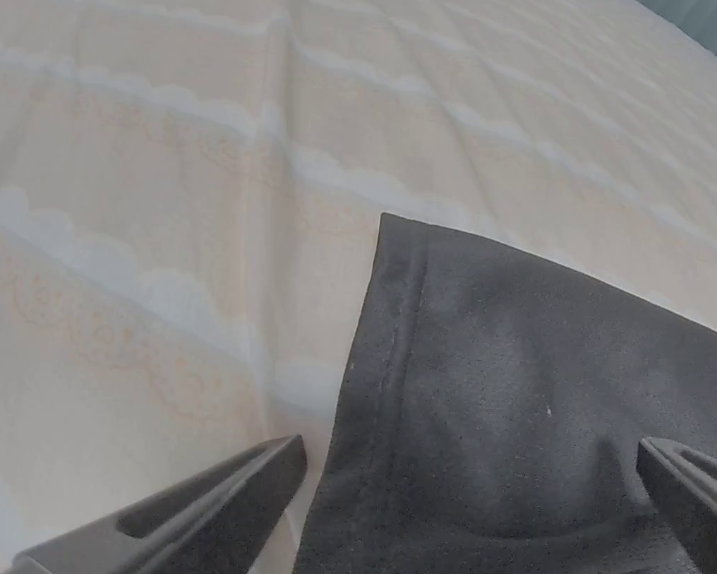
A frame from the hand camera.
1. Does the spot at pixel [407, 171] fall at a range of less than 6 cm from the camera? Return JSON.
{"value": false}
2. Compared with the spot at pixel [579, 228], is the spot at pixel [431, 383] farther from the camera? Return JSON.
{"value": false}
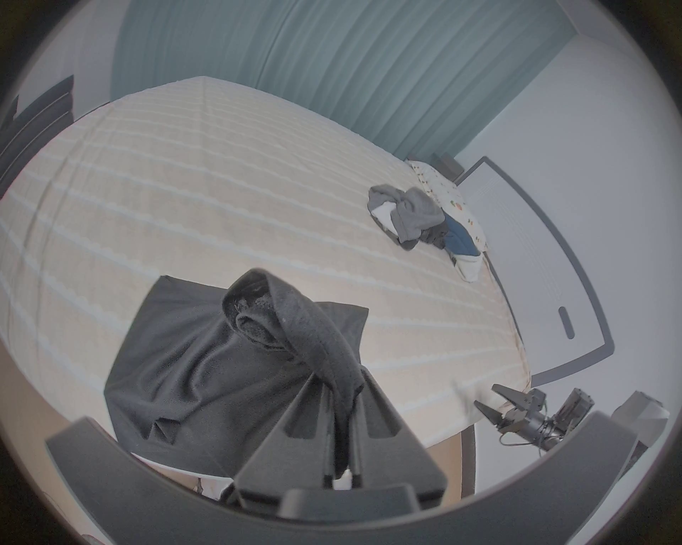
3. Does the spot at pixel [337, 106] fall at a range of less than 220 cm from the camera? Return JSON.
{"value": true}
4. Compared with the spot at pixel [276, 135], is the spot at pixel [485, 278] farther from the camera? Return JSON.
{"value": true}
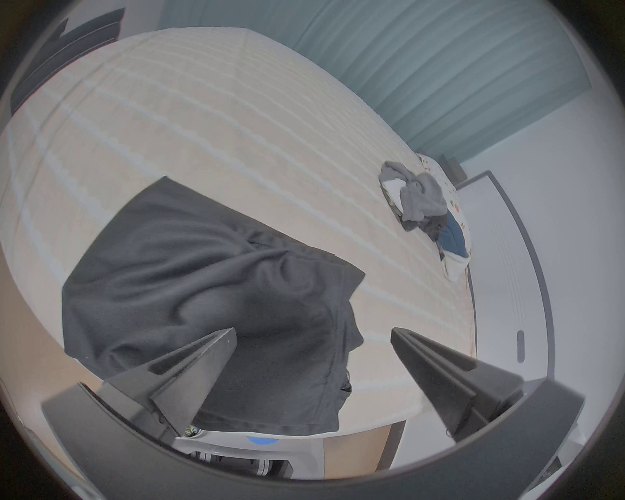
5. Does the spot at pixel [321, 381] fall at a range of less than 30 cm from the camera? Return JSON.
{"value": true}
6. Compared with the spot at pixel [411, 208], is the spot at pixel [320, 96] farther from the camera? Return JSON.
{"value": true}
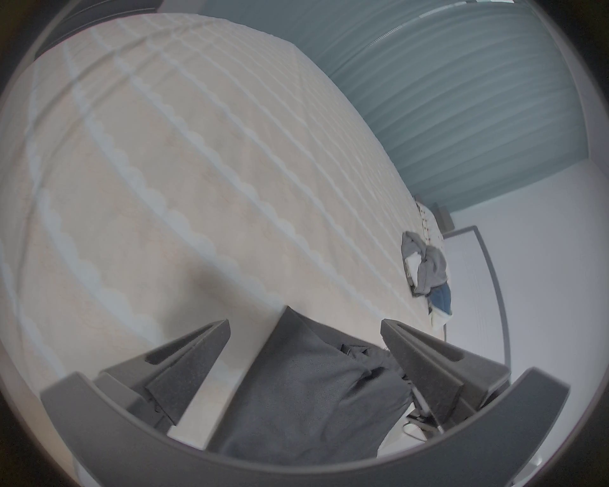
7. Does the spot at pixel [255, 366] fall at a range of less than 20 cm from the camera? Return JSON.
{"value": true}
8. Compared with the spot at pixel [334, 231], is the spot at pixel [232, 189] farther from the camera? Return JSON.
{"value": false}
